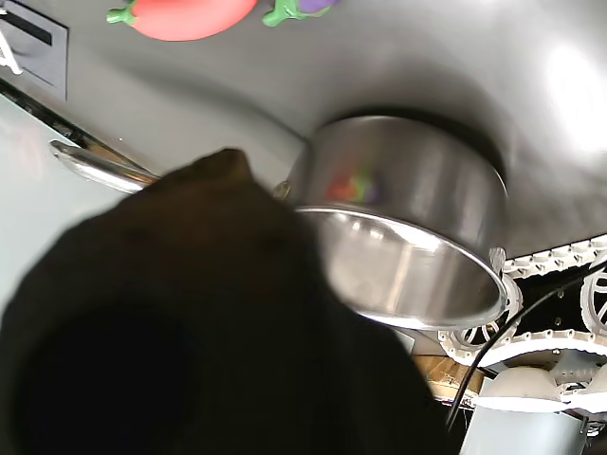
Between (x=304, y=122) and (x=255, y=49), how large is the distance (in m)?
0.081

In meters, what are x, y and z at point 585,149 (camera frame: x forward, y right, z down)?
(0.231, 0.217, -0.060)

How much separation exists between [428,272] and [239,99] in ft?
0.818

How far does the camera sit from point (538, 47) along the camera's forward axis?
186mm

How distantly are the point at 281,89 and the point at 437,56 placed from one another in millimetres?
129

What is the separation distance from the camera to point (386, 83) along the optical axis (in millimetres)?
265

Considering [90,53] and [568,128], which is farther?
[90,53]

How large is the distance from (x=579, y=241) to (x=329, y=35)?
0.304 meters

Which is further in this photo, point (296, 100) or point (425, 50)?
point (296, 100)

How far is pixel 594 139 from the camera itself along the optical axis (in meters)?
0.219

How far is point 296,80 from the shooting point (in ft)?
0.962

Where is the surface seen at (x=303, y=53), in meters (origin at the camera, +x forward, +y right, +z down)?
(0.266, 0.007, -0.124)

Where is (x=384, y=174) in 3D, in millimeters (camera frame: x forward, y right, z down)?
(244, 55, -34)

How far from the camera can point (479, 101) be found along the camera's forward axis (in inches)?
9.63

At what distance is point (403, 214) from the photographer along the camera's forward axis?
0.744 ft

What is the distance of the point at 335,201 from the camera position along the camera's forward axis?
0.243 m

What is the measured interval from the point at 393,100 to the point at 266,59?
9.8cm

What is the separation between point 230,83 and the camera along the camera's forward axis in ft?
1.048

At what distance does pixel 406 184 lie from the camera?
0.781 ft

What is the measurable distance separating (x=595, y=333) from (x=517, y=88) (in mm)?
221

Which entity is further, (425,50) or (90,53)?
(90,53)
